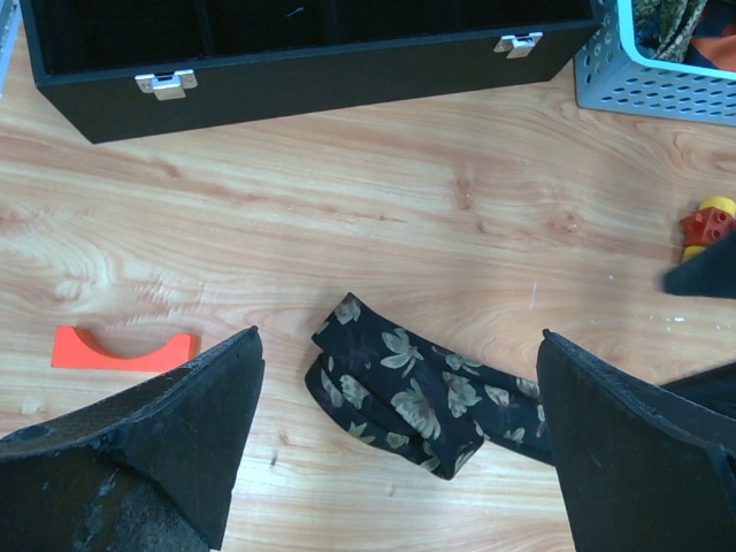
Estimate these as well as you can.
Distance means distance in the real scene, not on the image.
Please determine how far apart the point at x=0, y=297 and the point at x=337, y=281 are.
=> 21.1 centimeters
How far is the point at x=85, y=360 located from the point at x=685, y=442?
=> 31.7 centimeters
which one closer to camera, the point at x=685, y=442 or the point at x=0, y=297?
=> the point at x=685, y=442
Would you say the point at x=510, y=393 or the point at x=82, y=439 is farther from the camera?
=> the point at x=510, y=393
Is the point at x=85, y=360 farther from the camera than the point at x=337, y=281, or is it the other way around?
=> the point at x=337, y=281
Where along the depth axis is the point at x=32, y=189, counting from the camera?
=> 33.7 centimeters
